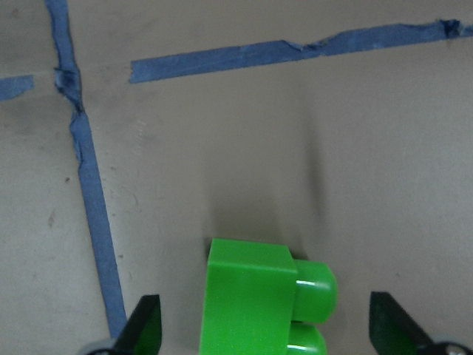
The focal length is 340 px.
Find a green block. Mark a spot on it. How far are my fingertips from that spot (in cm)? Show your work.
Where the fingertips would meet: at (263, 301), depth ≈ 16.0 cm
Green block: at (260, 288), depth ≈ 14.2 cm
Forward = object depth − fingertip depth = 14.2 − 16.0 = -1.8 cm
Right of the fingertips ≈ -0.2 cm
Down from the fingertips ≈ -1.2 cm
Total distance = √(forward² + right² + down²) = √((-1.8)² + (-0.2)² + (-1.2)²) = 2.2 cm
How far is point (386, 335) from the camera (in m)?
0.128
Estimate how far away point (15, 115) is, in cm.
16.4
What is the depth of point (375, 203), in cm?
17.0
